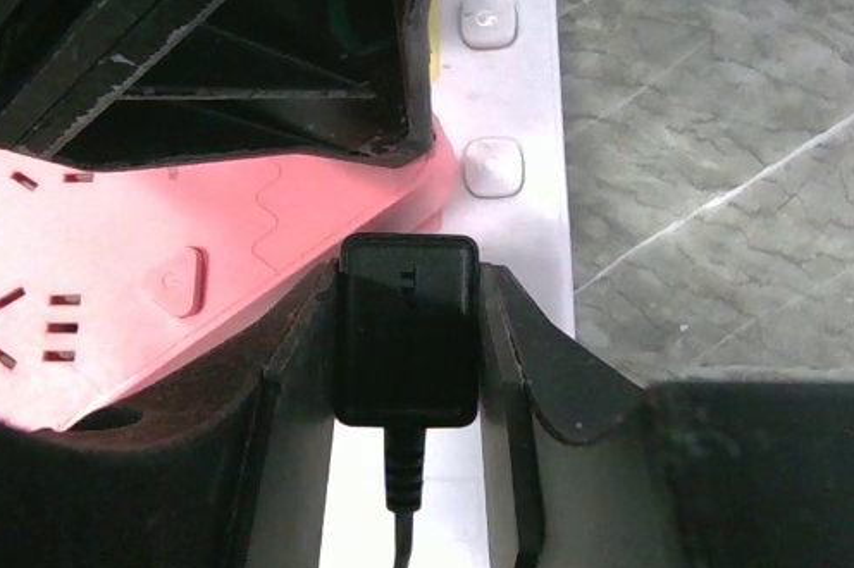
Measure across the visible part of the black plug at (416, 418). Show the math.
Real span ≈ 2.4 cm
Edges: (340, 418), (474, 418)
Span in pixels = 474 - 340 = 134 px
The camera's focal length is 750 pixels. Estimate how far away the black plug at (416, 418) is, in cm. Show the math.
Depth = focal length · real span / span in pixels = 750 · 2.4 / 134 = 13.4 cm
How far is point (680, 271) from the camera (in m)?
0.214
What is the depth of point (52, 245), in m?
0.177
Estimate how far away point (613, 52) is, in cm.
23.2
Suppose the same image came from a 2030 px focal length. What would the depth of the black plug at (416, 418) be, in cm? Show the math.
Depth = focal length · real span / span in pixels = 2030 · 2.4 / 134 = 36.4 cm
